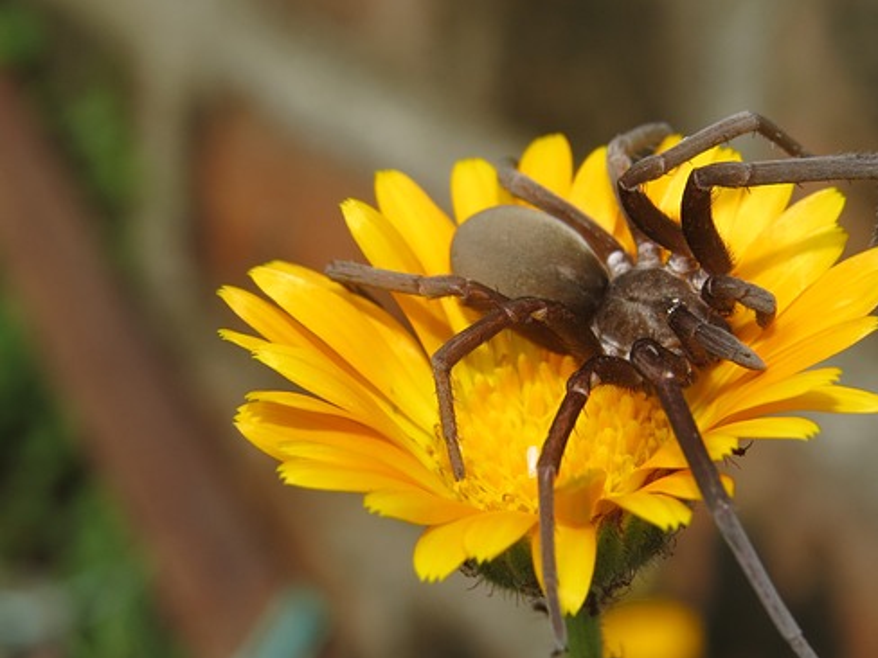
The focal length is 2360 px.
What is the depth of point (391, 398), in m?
0.188
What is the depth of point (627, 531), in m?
0.169
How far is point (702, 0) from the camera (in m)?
0.280
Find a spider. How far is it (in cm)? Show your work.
Position in the image: (630, 306)
Edge pixels: (560, 646), (668, 128)
Apparent size = √((668 − 560)² + (646 − 128)²) = 529 px
Physical size ≈ 4.2 cm
Distance from the camera = focal length × physical size / apparent size = 2360 × 4.2 / 529 = 18.7 cm
